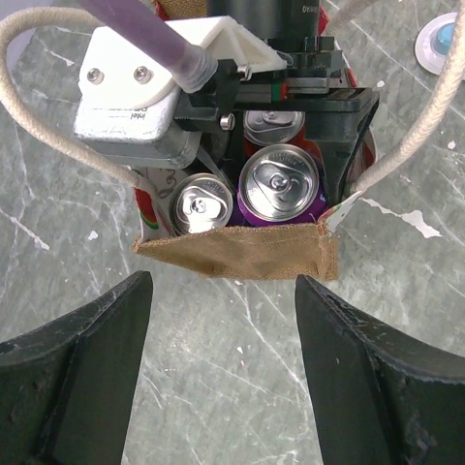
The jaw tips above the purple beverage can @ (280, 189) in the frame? no
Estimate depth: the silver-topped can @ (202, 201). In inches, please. 12 in
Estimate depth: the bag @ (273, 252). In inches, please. 12 in
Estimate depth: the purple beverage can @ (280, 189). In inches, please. 10 in
